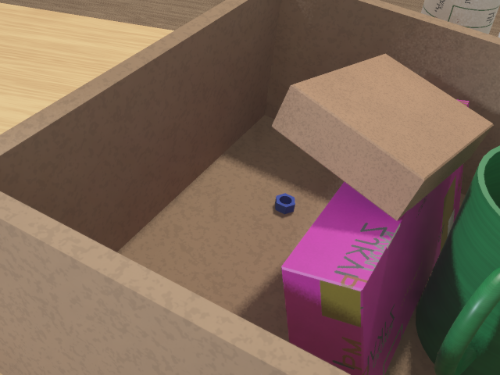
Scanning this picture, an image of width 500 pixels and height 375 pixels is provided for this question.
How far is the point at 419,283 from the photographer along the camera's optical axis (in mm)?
358

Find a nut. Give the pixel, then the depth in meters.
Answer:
[287,204], 0.421 meters

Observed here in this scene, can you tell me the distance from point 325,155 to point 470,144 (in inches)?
3.41

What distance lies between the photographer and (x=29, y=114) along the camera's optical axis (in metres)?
0.48

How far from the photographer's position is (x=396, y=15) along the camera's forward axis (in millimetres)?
415

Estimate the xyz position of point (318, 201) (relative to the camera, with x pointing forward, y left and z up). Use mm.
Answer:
(437, -48, -10)

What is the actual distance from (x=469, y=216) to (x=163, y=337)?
165mm

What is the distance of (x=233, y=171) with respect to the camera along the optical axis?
453mm

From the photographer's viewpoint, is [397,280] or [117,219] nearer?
[397,280]

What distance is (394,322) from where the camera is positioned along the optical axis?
1.049 feet

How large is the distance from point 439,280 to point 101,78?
0.20 m

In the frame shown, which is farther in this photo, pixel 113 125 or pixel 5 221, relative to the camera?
pixel 113 125

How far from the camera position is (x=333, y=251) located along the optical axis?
27.7cm

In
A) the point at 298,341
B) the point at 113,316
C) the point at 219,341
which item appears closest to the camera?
the point at 219,341

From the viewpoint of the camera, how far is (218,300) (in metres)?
0.36

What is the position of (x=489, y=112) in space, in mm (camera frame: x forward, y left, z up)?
(419, -162, 51)

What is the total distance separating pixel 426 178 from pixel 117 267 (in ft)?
0.47

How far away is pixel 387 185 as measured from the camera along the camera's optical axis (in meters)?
0.29
